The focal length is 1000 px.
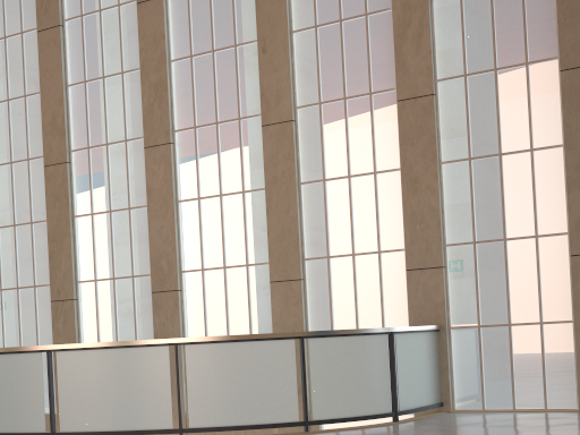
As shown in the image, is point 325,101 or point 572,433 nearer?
point 572,433

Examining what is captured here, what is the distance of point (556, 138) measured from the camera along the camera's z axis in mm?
19711

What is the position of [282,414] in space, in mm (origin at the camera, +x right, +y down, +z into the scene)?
(-122, 3388, 17089)

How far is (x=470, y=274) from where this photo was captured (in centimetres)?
2030

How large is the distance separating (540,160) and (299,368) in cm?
667

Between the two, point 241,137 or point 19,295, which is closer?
point 241,137

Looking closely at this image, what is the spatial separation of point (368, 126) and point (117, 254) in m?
7.26

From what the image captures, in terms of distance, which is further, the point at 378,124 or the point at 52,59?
the point at 52,59

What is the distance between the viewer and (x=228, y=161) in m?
23.4

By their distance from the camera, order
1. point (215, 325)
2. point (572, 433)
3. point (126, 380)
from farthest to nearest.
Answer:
point (215, 325), point (126, 380), point (572, 433)

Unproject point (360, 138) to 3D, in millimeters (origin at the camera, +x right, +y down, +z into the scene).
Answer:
(1492, -1647, 21746)

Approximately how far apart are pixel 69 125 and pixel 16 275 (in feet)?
14.0

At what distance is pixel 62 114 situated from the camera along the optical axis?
25.8m

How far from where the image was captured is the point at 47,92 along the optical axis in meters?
26.1

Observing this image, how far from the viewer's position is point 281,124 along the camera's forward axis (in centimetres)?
2256

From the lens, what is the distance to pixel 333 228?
2188cm

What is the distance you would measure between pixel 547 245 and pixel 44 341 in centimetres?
1318

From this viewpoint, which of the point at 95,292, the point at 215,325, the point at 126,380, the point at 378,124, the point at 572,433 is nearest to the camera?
the point at 572,433

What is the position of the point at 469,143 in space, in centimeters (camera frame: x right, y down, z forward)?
(357, -145, 2053)

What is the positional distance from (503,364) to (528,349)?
57 centimetres

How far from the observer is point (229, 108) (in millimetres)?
23451

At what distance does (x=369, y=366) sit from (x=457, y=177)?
4.76 meters

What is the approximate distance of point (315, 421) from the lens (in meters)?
17.2
